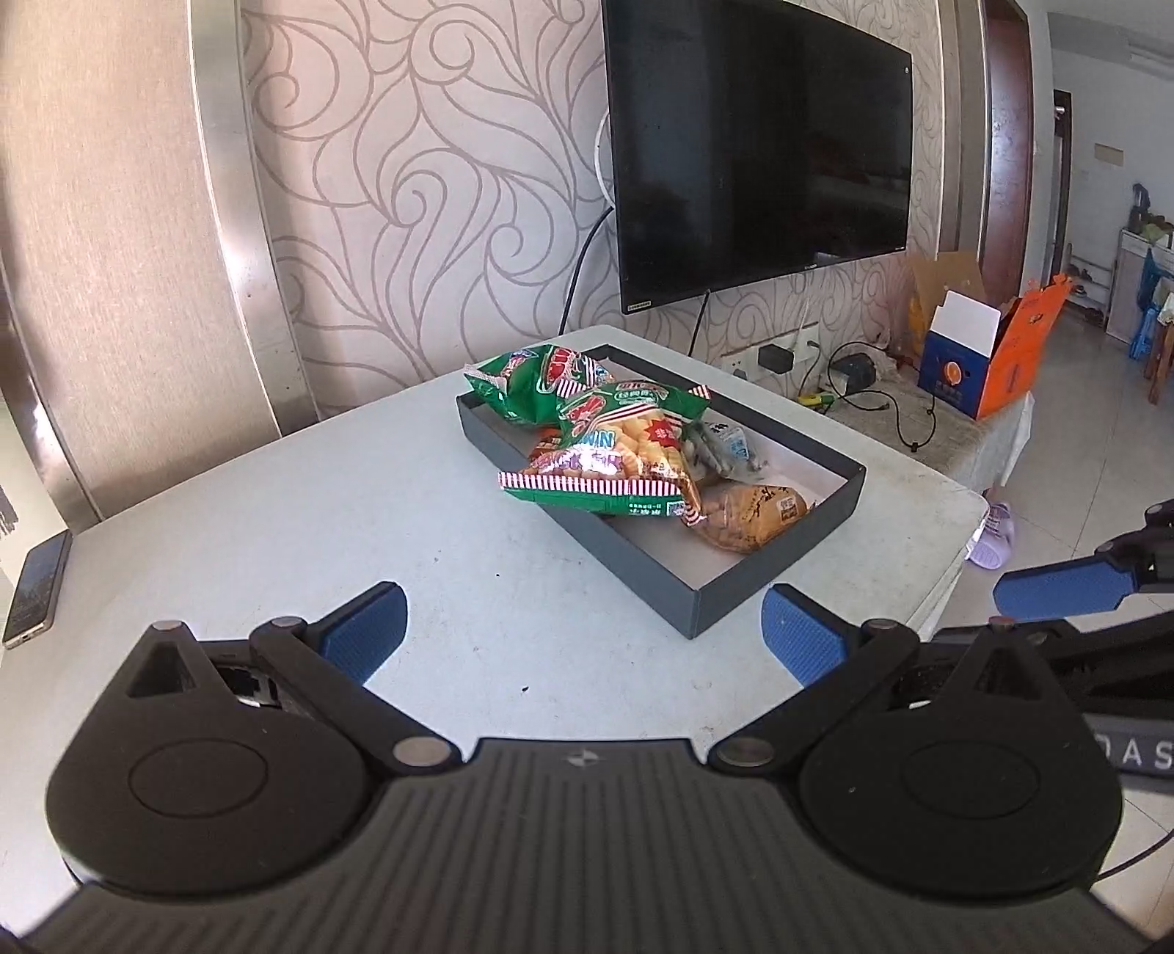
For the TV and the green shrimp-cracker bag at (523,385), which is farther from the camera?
the TV
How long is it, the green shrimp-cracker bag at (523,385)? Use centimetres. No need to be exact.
10 cm
